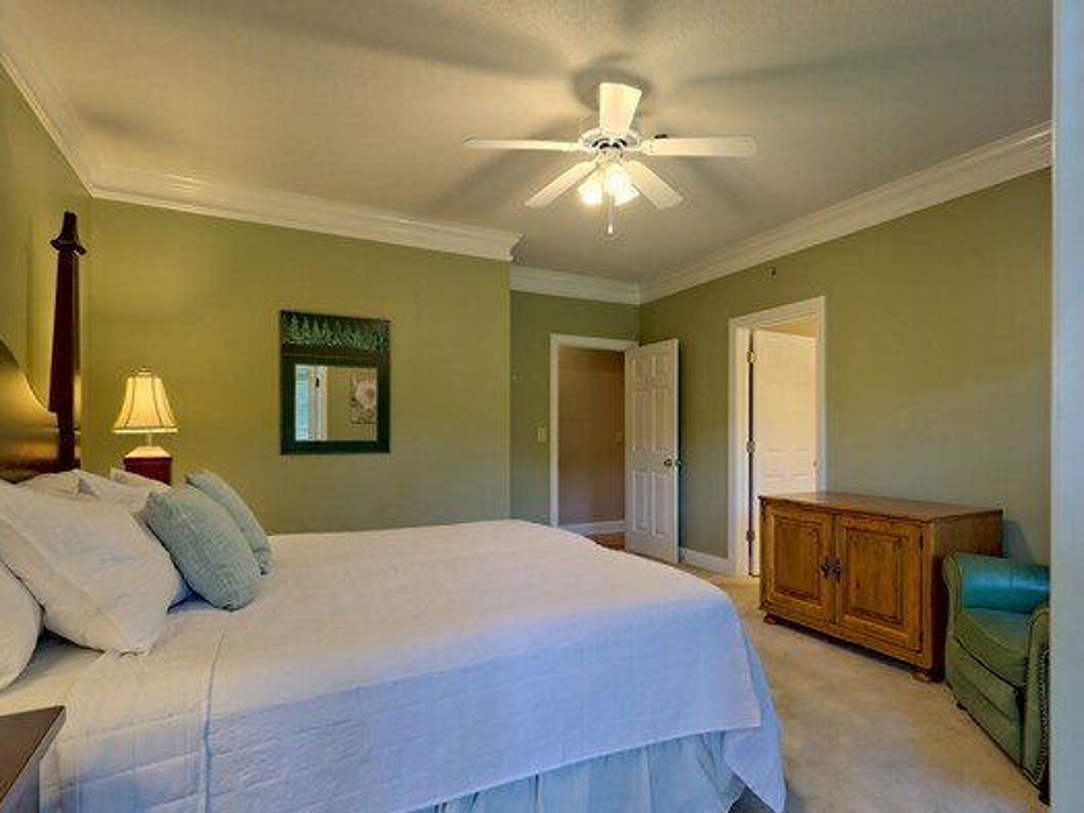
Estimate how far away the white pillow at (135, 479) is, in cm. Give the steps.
Edge pixels: (109, 472), (169, 488)
Physical span ≈ 24.0 cm
Apparent span = √((169 − 109)² + (488 − 472)²) = 62 px
Focal length ≈ 600 px
Depth = focal length × physical span / apparent span = 600 × 24.0 / 62 = 232.3 cm
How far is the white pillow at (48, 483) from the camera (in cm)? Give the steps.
Edge pixels: (16, 484), (79, 483)
Physical span ≈ 19.5 cm
Apparent span = √((79 − 16)² + (484 − 483)²) = 63 px
Depth = focal length × physical span / apparent span = 600 × 19.5 / 63 = 185.7 cm
